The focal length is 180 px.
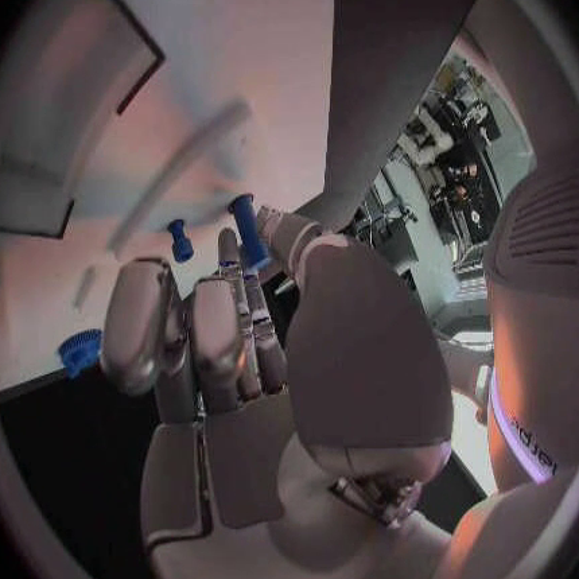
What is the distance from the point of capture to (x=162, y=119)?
1.88 inches

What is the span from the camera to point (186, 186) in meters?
0.084

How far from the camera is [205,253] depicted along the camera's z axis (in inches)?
6.68

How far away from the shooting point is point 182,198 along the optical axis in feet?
0.290

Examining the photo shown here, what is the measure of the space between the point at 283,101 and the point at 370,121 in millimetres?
109

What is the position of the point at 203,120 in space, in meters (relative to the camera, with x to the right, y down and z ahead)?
(-0.038, -0.059, 0.061)

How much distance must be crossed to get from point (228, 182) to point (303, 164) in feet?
0.230

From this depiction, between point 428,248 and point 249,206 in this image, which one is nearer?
point 249,206

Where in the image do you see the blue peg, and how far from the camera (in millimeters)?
[248,232], 122 millimeters

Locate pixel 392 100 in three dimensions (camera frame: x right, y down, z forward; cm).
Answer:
(9.2, -13.7, 11.3)

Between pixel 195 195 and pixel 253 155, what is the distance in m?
0.040

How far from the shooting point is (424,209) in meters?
2.260

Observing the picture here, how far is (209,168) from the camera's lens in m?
0.085

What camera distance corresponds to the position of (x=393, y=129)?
163 mm

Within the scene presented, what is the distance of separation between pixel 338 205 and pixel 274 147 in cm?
25.2

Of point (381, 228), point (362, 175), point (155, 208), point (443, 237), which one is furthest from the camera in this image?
point (443, 237)

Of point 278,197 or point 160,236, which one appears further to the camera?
point 278,197

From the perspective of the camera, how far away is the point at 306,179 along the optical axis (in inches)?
6.64
